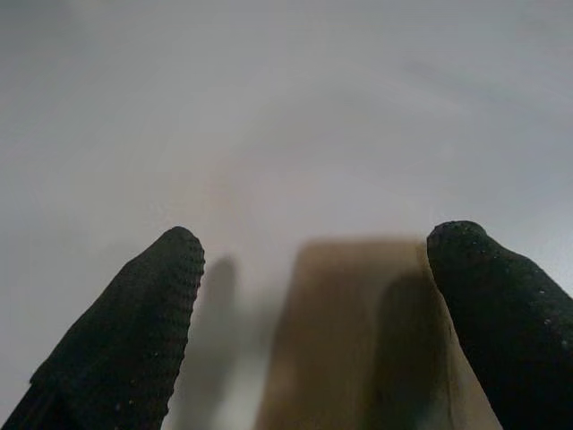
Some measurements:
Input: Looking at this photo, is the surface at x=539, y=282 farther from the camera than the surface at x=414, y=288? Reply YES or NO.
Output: NO.
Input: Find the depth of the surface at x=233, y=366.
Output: 10.8 cm.
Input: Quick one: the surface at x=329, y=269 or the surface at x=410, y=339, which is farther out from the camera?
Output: The surface at x=329, y=269.
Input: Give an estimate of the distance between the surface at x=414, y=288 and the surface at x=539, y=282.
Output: 4.5 cm.
